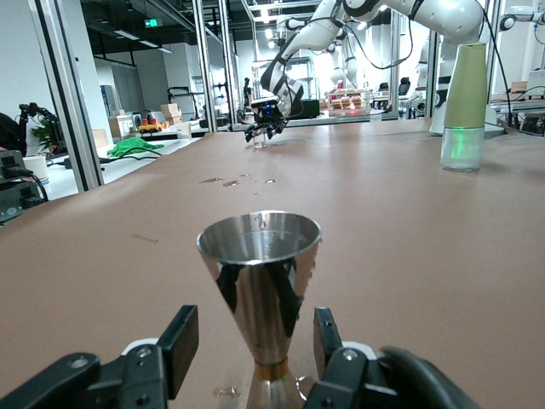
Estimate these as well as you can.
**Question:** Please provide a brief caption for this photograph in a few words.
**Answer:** Metal jigger between gripper fingers

**Question:** distance camera the spot at pixel column 218, row 360
No need to be exact. Use a full sentence.
**Answer:** Measured from the camera, the spot at pixel column 218, row 360 is 22 cm away.

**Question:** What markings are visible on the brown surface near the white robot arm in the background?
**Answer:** A few small, irregular, wet-looking spots are visible on the surface.

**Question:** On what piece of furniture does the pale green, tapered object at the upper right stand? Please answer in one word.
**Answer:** Table

